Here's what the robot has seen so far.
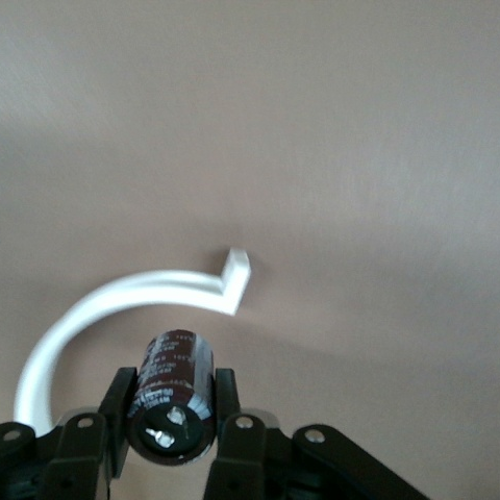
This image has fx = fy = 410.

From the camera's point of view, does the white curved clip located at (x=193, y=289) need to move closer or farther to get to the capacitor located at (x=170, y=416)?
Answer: closer
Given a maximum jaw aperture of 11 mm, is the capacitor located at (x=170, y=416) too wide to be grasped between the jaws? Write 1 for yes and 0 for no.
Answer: 1
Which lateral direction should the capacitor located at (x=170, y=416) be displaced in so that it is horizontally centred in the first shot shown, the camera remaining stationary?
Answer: right
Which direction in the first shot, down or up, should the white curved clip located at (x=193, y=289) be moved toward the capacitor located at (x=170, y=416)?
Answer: down
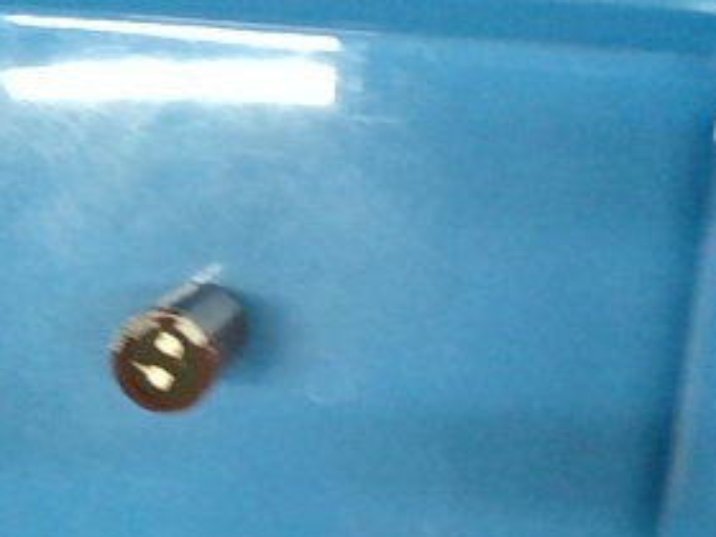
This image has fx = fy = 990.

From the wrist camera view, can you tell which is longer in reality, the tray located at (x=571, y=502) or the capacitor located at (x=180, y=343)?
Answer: the tray
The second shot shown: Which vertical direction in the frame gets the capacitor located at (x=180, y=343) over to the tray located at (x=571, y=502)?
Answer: down
